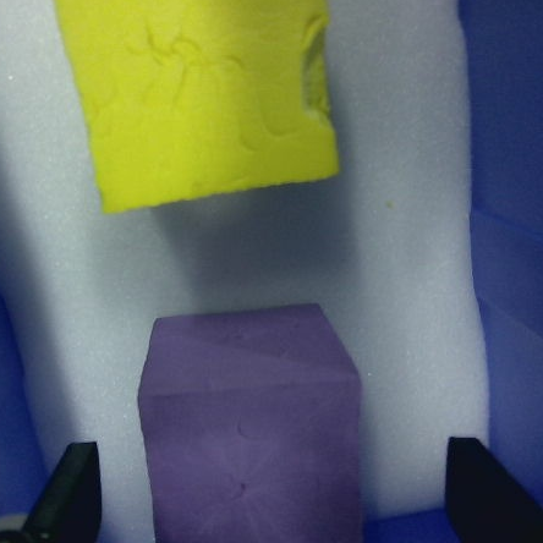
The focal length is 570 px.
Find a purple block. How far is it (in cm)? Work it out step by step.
Location: (252, 427)
Edge pixels: (141, 427), (359, 423)
Size in the image = sqrt((359 - 141)**2 + (427 - 423)**2) = 218 px
Real size ~ 5.8 cm
Depth = focal length * real size / size in the image = 570 * 5.8 / 218 = 15.2 cm
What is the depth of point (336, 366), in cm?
15.8
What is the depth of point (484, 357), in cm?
21.4
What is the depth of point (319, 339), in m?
0.178
